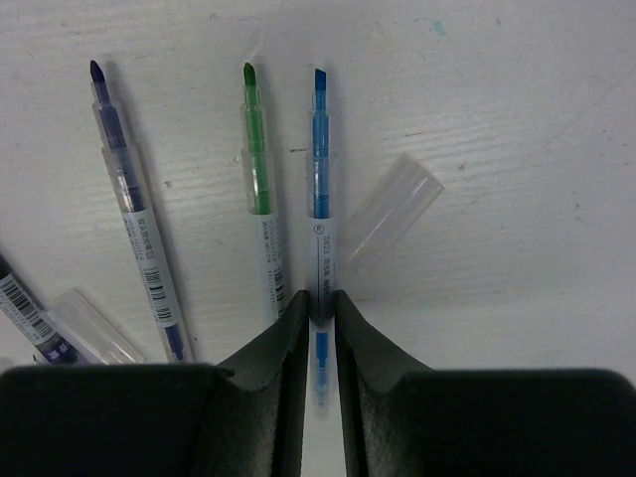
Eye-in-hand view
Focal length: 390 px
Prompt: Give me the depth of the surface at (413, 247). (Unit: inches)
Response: I'd say 5.6 in.

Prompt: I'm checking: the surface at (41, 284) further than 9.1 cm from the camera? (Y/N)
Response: Y

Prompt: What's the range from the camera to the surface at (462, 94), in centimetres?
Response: The depth is 11.8 cm.

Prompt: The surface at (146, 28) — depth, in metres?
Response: Roughly 0.111 m.

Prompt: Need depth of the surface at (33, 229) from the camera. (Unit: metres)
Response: Maybe 0.141 m.

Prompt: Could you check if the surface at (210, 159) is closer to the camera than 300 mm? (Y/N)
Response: Y

